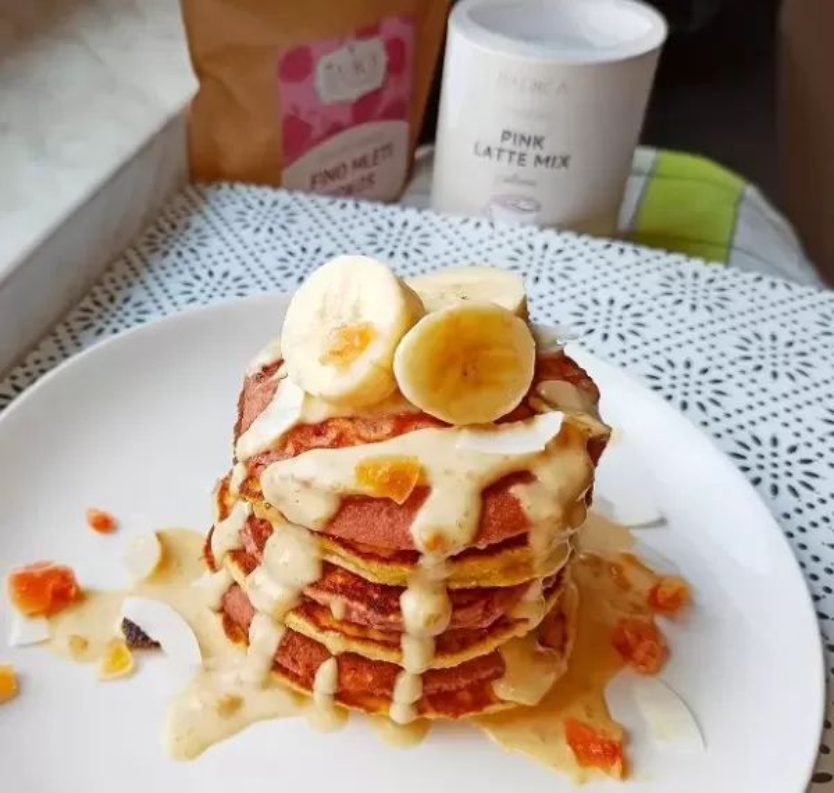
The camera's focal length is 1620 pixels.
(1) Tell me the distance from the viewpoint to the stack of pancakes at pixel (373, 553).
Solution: About 36.3 centimeters
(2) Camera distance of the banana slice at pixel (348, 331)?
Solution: About 36.6 centimeters
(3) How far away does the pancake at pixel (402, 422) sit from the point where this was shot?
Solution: About 36.3 centimeters
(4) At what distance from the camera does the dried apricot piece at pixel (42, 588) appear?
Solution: About 39.7 centimeters
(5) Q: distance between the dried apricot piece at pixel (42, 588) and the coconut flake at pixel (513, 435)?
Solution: About 12.5 centimeters
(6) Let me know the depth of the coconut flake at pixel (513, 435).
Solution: About 36.4 centimeters
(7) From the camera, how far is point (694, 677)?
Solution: About 39.6 centimeters
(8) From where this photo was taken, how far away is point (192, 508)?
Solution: About 43.4 centimeters
